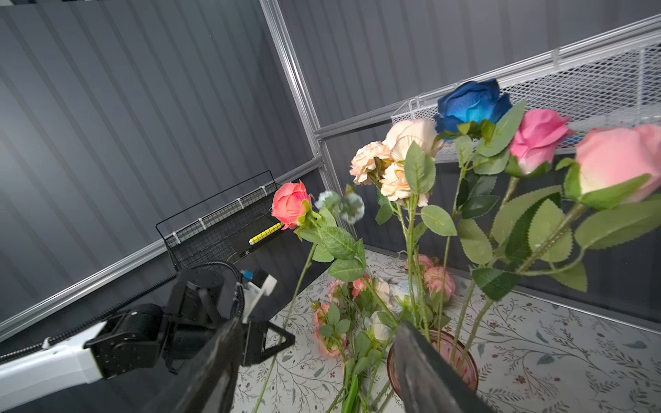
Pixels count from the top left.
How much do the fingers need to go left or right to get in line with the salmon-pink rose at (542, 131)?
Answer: 201 millimetres to the right.
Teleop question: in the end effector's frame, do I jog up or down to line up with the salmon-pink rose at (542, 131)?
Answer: Up.
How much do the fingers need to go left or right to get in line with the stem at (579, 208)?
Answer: 207 millimetres to the right.
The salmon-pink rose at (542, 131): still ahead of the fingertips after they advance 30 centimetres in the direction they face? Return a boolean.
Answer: False
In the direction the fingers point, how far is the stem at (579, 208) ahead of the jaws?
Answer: 95 millimetres.
